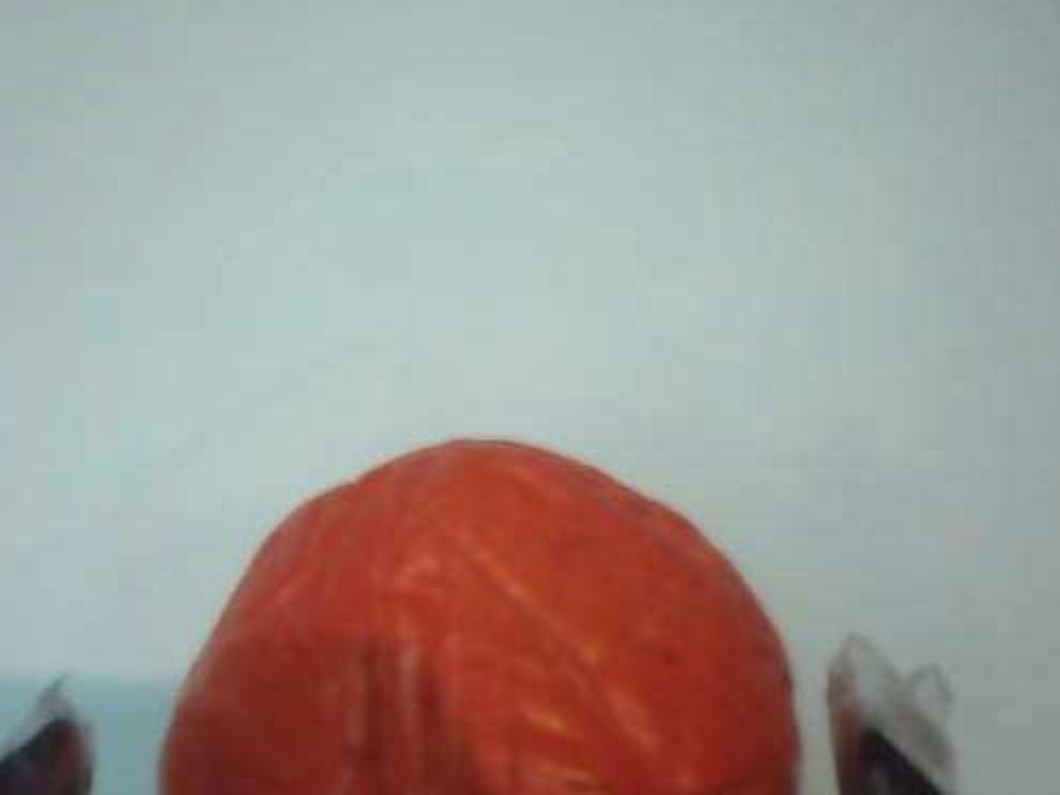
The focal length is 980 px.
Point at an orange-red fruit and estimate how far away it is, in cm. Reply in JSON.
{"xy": [485, 666], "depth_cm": 9.2}
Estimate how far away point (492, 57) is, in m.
0.266
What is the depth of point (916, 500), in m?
0.208
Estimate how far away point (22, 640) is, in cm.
14.7
